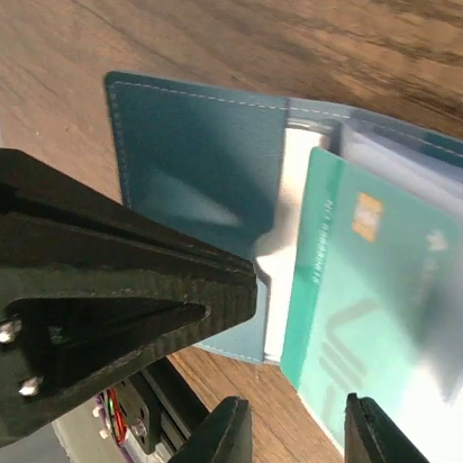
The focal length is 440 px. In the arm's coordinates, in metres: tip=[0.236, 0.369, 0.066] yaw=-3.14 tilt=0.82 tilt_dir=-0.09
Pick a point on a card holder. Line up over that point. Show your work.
Card holder: pixel (199, 148)
Where the gripper would land: (384, 367)
Gap right in the picture: about -0.068 m
Gap up in the picture: about 0.051 m
Picture right, in the arm's axes = (cos(yaw), sin(yaw)) = (cos(-3.14), sin(-3.14)) = (-1.000, -0.002)
Picture up, in the arm's axes = (-sin(yaw), cos(yaw)) = (0.002, -1.000)
Move = gap right * picture right + gap up * picture up = -0.068 * (-1.000, -0.002) + 0.051 * (0.002, -1.000) = (0.068, -0.051) m
Goal = tip + move = (0.236, 0.369) + (0.068, -0.051) = (0.304, 0.318) m
Length of the move = sqrt(0.068^2 + (-0.051)^2) = 0.085 m
Lined up before the move (within 0.02 m)? 0.085 >= 0.02, so no
